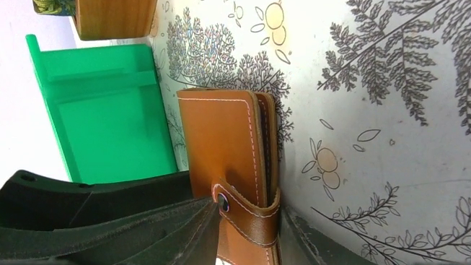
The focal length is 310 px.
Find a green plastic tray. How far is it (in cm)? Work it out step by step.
Pixel: (98, 81)
Edges: (49, 115), (159, 90)
Span in pixels = √((159 − 49)² + (115 − 90)²) = 113 px
Physical span ≈ 7.8 cm
Distance = focal length × physical span ÷ span in pixels = 310 × 7.8 ÷ 113 = 21.4 cm
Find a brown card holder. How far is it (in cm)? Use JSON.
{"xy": [229, 125], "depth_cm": 14.5}
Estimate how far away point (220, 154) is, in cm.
16.0
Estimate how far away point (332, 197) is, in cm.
12.3
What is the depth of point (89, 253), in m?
0.139
